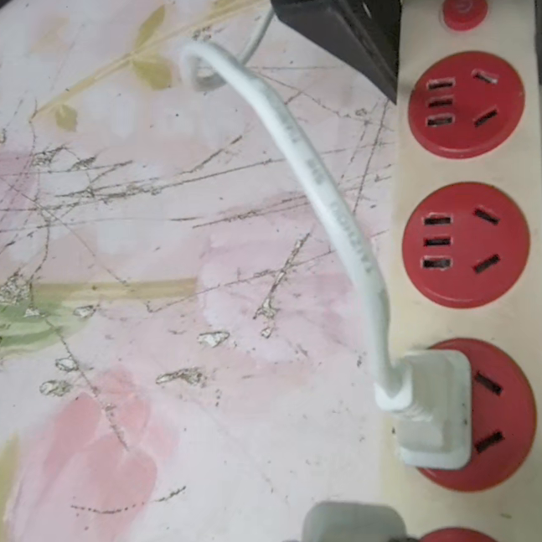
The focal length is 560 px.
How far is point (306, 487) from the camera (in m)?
0.187
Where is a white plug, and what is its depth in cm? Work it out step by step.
Location: (431, 407)
Edges: (423, 349), (423, 467)
Span in the image = 467 - 349 = 118 px
Real span ≈ 2.9 cm
Distance = focal length × real span / span in the image = 560 × 2.9 / 118 = 13.8 cm
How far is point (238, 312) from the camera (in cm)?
21.6
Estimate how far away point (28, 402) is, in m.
0.230
